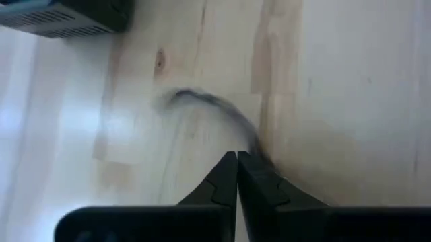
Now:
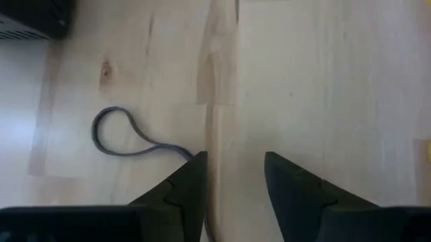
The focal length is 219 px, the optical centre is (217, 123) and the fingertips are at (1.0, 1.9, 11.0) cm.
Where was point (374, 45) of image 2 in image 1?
out of view
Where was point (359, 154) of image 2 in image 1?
out of view
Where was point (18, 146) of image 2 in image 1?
[84, 133]
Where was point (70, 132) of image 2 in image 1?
[127, 120]
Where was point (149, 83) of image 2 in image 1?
[200, 72]
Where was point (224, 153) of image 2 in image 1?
[281, 149]
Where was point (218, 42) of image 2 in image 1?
[277, 23]
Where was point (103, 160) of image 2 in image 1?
[155, 147]
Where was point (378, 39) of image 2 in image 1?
out of view
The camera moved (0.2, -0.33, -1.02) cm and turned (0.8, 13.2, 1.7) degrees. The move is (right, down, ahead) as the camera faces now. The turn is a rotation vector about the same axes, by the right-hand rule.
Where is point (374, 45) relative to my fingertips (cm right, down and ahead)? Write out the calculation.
Match in image 1: out of view, so can't triangulate
Depth ≈ 11.5 cm
Right of the camera ≈ 8.4 cm
Down from the camera ≈ -4.1 cm
Offset = (right, down, depth) - fingertips = (8.4, -4.1, 11.5) - (1.0, 1.9, 11.0) = (7.4, -6.0, 0.5) cm
Would closing now pinch that exact spot? no
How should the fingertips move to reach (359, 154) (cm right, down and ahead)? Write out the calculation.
Match in image 1: out of view, so can't triangulate
Depth ≈ 10.9 cm
Right of the camera = (x - centre x) × depth / focal length = (359 - 217) × 10.9 / 219 = 7.1 cm
Down from the camera = (y - centre y) × depth / focal length = (154 - 123) × 10.9 / 219 = 1.5 cm
Offset = (right, down, depth) - fingertips = (7.1, 1.5, 10.9) - (1.0, 1.9, 11.0) = (6.1, -0.4, -0.1) cm
Would closing now pinch that exact spot? no
